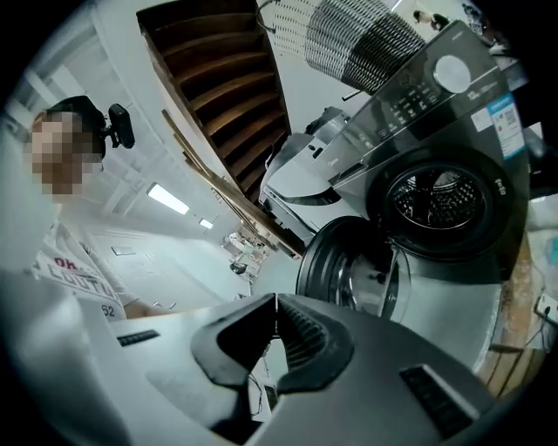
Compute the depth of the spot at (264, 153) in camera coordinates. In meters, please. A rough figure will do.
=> Somewhere near 1.65m.
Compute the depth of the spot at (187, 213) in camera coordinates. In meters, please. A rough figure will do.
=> Somewhere near 2.85m.
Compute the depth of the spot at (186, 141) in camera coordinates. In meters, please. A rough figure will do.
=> Somewhere near 1.13m.
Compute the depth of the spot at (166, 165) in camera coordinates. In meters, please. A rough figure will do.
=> Somewhere near 1.48m.
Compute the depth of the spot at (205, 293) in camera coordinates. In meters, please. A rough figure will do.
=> Somewhere near 1.44m.
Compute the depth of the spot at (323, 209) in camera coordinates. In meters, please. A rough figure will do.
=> Somewhere near 0.78m.
